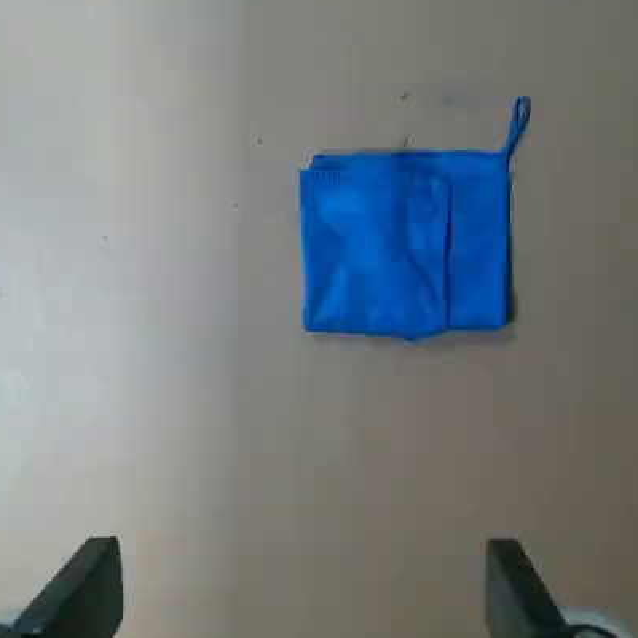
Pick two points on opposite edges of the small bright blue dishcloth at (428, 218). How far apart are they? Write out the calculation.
Physical span ~ 16.9 cm
Edges: (302, 218), (509, 218)
Span in pixels = 509 - 302 = 207 px
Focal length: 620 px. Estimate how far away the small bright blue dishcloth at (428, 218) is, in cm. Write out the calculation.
Distance from the camera = focal length * physical span / span in pixels = 620 * 16.9 / 207 = 50.6 cm
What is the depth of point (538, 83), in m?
0.484
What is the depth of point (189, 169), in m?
0.510
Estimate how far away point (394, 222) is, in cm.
49.9
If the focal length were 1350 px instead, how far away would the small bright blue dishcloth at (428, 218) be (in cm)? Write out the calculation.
Distance from the camera = focal length * physical span / span in pixels = 1350 * 16.9 / 207 = 110.2 cm
